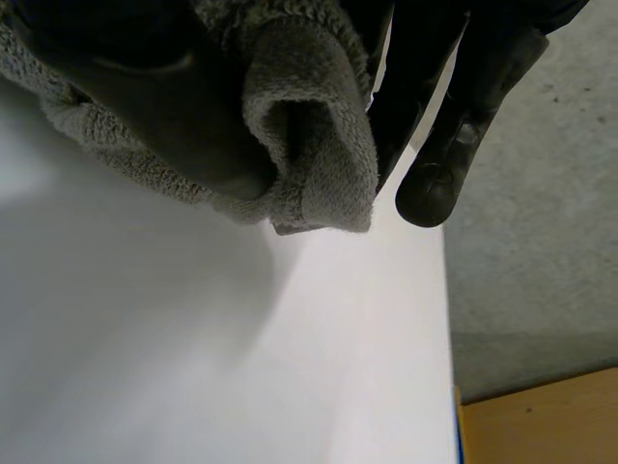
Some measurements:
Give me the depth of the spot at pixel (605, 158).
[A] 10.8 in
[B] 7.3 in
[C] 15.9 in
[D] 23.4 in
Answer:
D
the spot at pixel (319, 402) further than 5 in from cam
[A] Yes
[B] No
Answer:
A
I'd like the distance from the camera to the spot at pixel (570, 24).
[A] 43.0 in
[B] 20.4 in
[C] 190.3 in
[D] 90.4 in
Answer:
B
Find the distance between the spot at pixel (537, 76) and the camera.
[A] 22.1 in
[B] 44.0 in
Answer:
A
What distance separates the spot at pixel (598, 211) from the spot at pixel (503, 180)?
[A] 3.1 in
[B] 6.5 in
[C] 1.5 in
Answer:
B
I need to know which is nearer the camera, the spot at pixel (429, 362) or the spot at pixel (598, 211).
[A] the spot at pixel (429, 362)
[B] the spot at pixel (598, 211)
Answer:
A
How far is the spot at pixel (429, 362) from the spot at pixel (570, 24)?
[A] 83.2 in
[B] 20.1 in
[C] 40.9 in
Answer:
B
